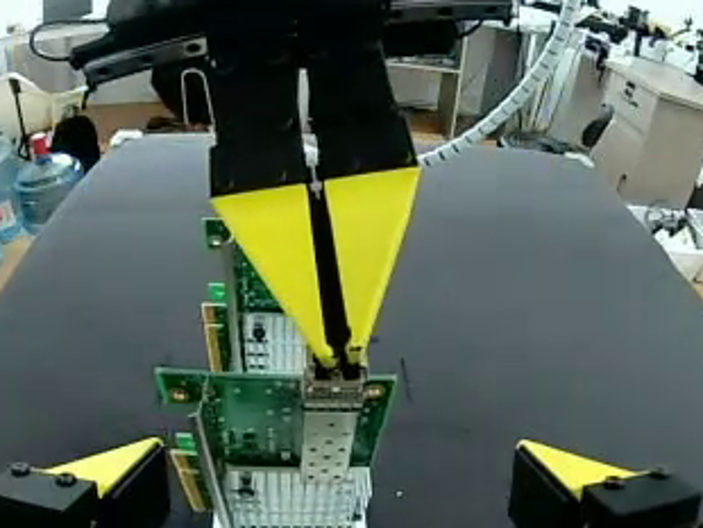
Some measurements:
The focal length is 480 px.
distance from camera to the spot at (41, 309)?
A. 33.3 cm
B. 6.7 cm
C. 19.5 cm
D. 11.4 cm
A. 33.3 cm
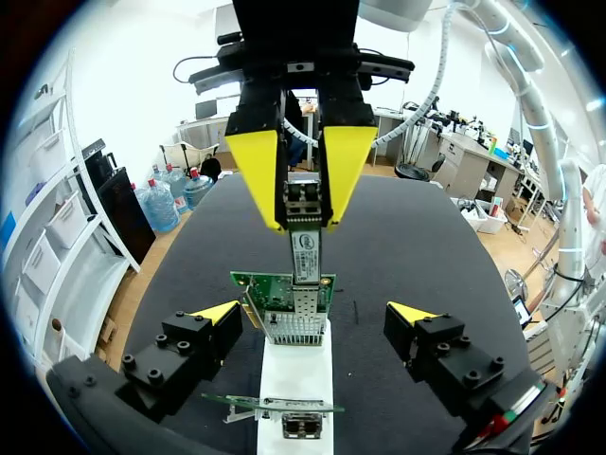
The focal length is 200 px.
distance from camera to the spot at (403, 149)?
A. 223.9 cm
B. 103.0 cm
A. 223.9 cm
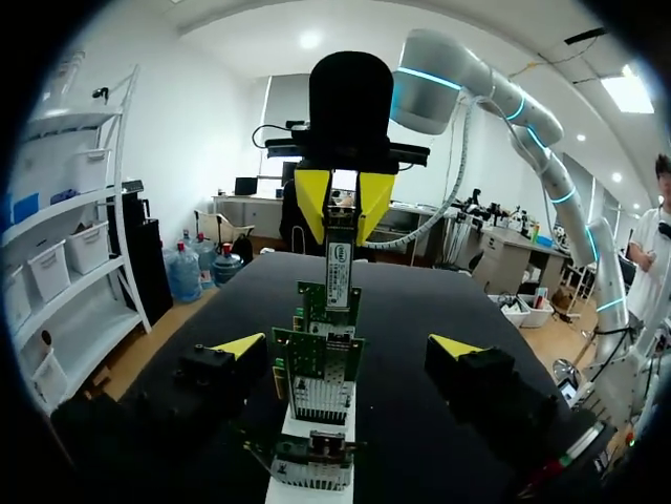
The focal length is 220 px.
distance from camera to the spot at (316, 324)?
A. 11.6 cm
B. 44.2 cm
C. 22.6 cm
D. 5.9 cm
C. 22.6 cm
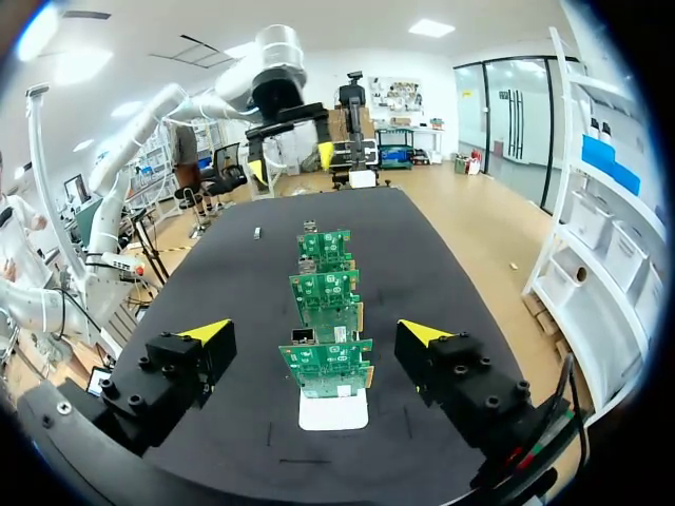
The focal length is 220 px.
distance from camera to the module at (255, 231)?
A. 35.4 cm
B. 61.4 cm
B. 61.4 cm
